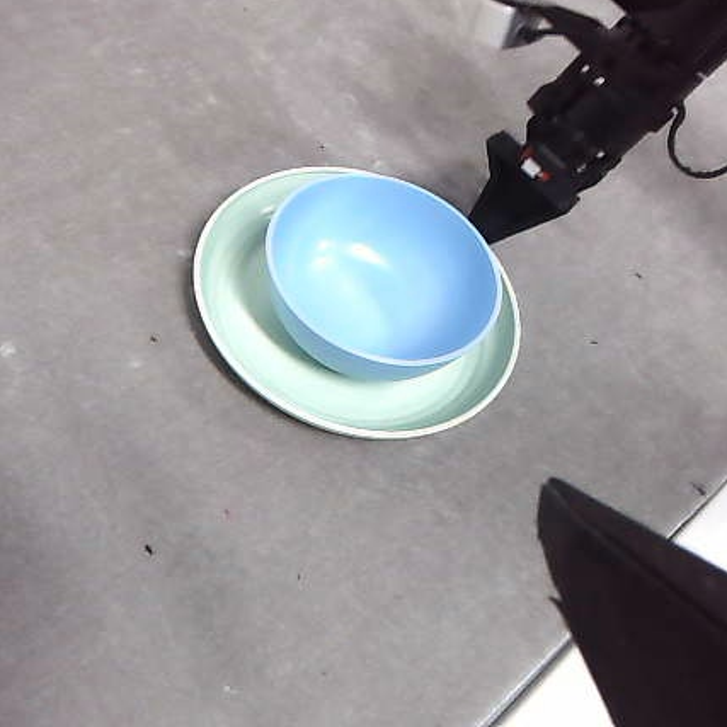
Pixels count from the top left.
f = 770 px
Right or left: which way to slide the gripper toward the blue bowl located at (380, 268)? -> right
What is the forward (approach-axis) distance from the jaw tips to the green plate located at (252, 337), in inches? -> ~12.2 in
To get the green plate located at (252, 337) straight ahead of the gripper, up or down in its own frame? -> down
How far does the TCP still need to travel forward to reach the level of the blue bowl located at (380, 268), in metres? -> ~0.372 m
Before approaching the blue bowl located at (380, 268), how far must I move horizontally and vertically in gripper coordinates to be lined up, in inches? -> 3.1 in right, then 2.8 in down
